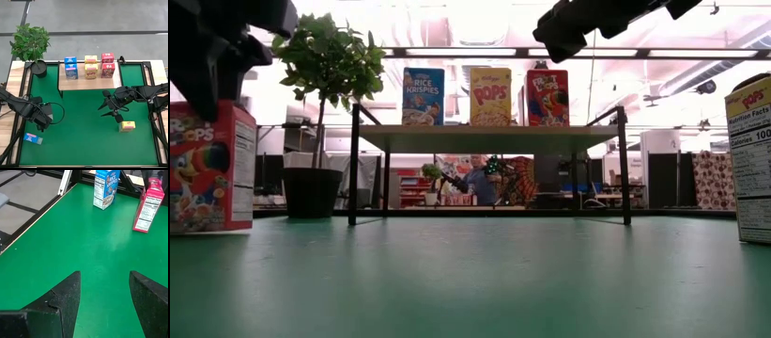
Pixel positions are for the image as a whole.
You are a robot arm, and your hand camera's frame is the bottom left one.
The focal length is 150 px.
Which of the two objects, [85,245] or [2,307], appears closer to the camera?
[2,307]

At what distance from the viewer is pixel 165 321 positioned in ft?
0.205

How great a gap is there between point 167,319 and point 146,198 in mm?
359

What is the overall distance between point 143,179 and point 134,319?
0.322m

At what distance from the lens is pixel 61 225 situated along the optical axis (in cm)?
44.6

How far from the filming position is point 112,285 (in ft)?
1.061

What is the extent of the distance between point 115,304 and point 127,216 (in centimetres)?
29.6

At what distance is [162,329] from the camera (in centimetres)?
6.5

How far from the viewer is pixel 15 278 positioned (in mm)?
335

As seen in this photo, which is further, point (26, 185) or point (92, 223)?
point (26, 185)

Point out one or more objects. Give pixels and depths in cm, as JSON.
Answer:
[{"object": "blue box", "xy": [106, 187], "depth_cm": 43.6}]

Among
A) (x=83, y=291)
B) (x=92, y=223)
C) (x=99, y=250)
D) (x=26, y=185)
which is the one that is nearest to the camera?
(x=83, y=291)

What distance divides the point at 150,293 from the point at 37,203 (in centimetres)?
205.0

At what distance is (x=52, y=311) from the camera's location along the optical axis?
5.6 cm

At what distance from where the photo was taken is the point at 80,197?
543 mm

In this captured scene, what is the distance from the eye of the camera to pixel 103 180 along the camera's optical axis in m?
0.420

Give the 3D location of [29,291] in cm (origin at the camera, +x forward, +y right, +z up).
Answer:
(31.6, -11.1, -7.6)

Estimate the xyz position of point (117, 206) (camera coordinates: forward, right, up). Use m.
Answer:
(0.509, 0.114, 0.162)
